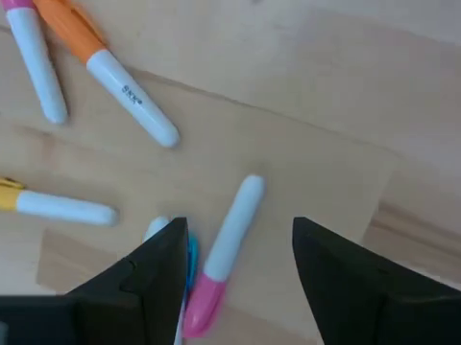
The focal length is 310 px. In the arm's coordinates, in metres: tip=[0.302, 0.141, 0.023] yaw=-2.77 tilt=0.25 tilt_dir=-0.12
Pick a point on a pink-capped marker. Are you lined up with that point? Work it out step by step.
Pink-capped marker: pixel (224, 251)
Going straight down, the gripper lands at: (249, 201)
Gap right in the picture ≈ -0.010 m
Gap up in the picture ≈ -0.023 m
Picture right, in the arm's axes = (cos(yaw), sin(yaw)) = (cos(-2.77), sin(-2.77)) = (-0.932, -0.363)
Picture up, in the arm's axes = (-sin(yaw), cos(yaw)) = (0.363, -0.932)
Move = gap right · picture right + gap up · picture up = -0.010 · (-0.932, -0.363) + (-0.023) · (0.363, -0.932) = (0.001, 0.025) m
Goal = tip + move = (0.302, 0.141) + (0.001, 0.025) = (0.303, 0.166) m
Length of the move = √(0.001² + 0.025²) = 0.025 m
Lined up (within 0.02 m)? 0.025 ≥ 0.02, so no
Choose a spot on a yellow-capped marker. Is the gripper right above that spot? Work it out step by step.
Yellow-capped marker: pixel (36, 200)
Going straight down, the gripper lands at: (249, 201)
Gap right in the picture ≈ -0.106 m
Gap up in the picture ≈ -0.006 m
Picture right, in the arm's axes = (cos(yaw), sin(yaw)) = (cos(-2.77), sin(-2.77)) = (-0.932, -0.363)
Picture up, in the arm's axes = (-sin(yaw), cos(yaw)) = (0.363, -0.932)
Move = gap right · picture right + gap up · picture up = -0.106 · (-0.932, -0.363) + (-0.006) · (0.363, -0.932) = (0.097, 0.044) m
Goal = tip + move = (0.302, 0.141) + (0.097, 0.044) = (0.399, 0.185) m
Length of the move = √(0.097² + 0.044²) = 0.107 m
Lined up (within 0.02 m)? 0.107 ≥ 0.02, so no
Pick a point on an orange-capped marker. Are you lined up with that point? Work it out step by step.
Orange-capped marker: pixel (107, 70)
Going straight down, the gripper lands at: (249, 201)
Gap right in the picture ≈ -0.062 m
Gap up in the picture ≈ 0.056 m
Picture right, in the arm's axes = (cos(yaw), sin(yaw)) = (cos(-2.77), sin(-2.77)) = (-0.932, -0.363)
Picture up, in the arm's axes = (-sin(yaw), cos(yaw)) = (0.363, -0.932)
Move = gap right · picture right + gap up · picture up = -0.062 · (-0.932, -0.363) + 0.056 · (0.363, -0.932) = (0.078, -0.030) m
Goal = tip + move = (0.302, 0.141) + (0.078, -0.030) = (0.380, 0.111) m
Length of the move = √(0.078² + (-0.030)²) = 0.084 m
Lined up (within 0.02 m)? 0.084 ≥ 0.02, so no
